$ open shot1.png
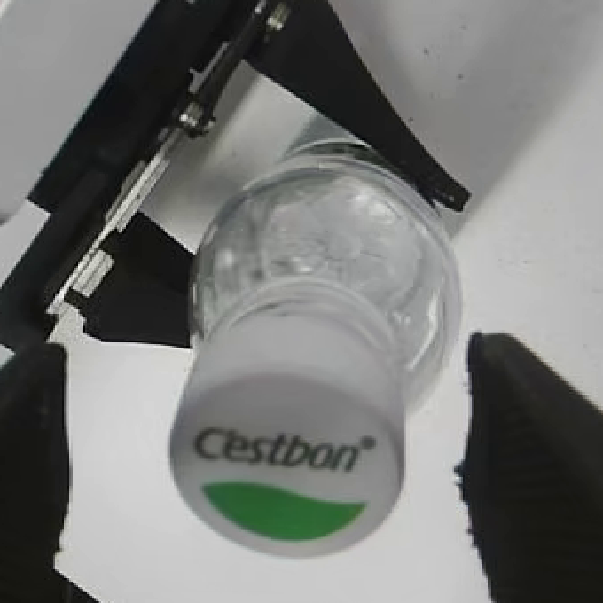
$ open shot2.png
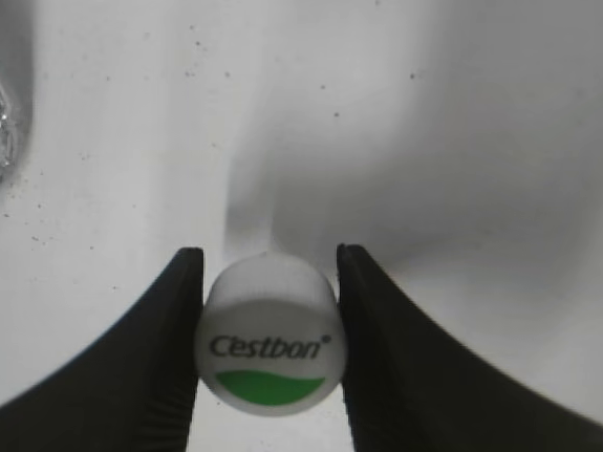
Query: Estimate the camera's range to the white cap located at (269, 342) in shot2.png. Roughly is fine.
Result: 98 millimeters
